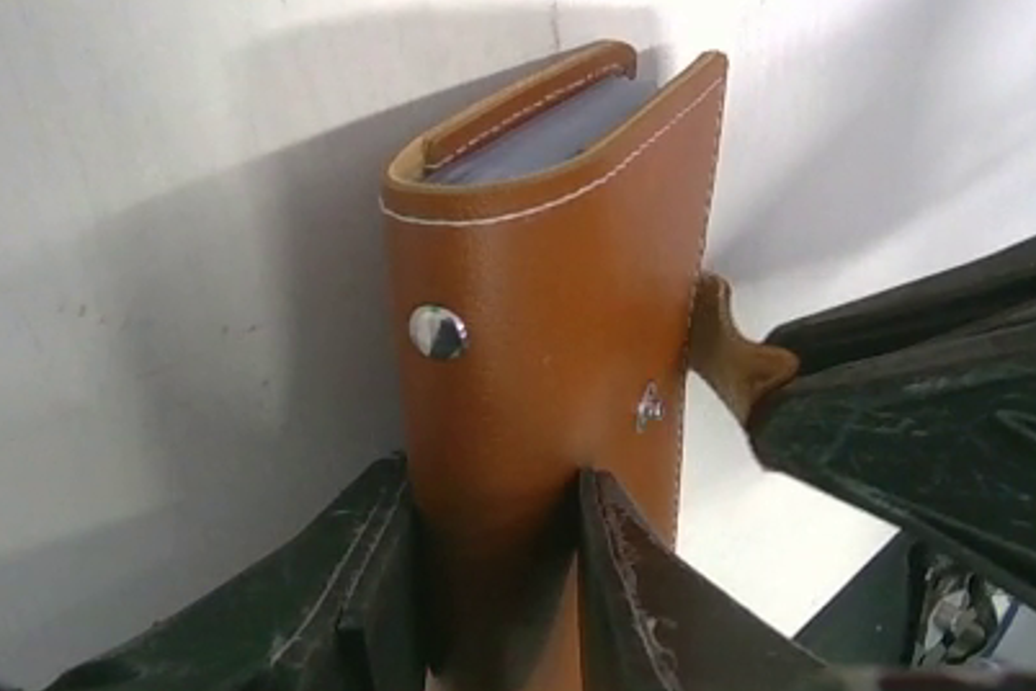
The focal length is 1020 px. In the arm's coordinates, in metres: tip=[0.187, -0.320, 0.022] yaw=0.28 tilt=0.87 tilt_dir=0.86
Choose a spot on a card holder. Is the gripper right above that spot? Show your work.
Card holder: pixel (550, 210)
Going straight down, the gripper lands at: (436, 429)
Offset right in the image ≈ -0.010 m (measured in the arm's xy plane; from this camera angle, the point appears right of the landing spot)
Offset up in the image ≈ 0.046 m
Image right, in the arm's axes = (cos(yaw), sin(yaw)) = (cos(0.28), sin(0.28)) = (0.961, 0.276)
Image up, in the arm's axes = (-sin(yaw), cos(yaw)) = (-0.276, 0.961)
Move = offset right × image right + offset up × image up = -0.010 × (0.961, 0.276) + 0.046 × (-0.276, 0.961) = (-0.022, 0.041) m
Goal = tip + move = (0.187, -0.320) + (-0.022, 0.041) = (0.165, -0.279) m
Length of the move = √((-0.022)² + 0.041²) = 0.047 m
Lined up (within 0.02 m)? 0.047 ≥ 0.02, so no
